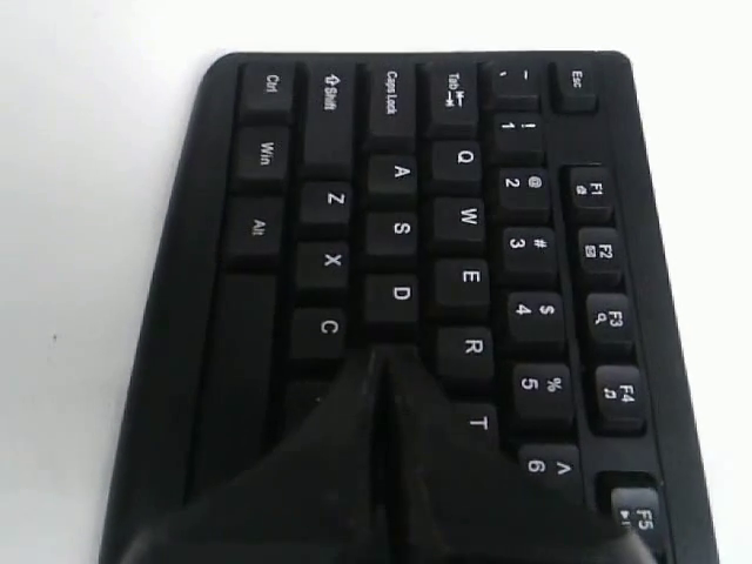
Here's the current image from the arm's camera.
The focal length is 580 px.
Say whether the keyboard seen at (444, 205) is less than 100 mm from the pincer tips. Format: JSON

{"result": true}

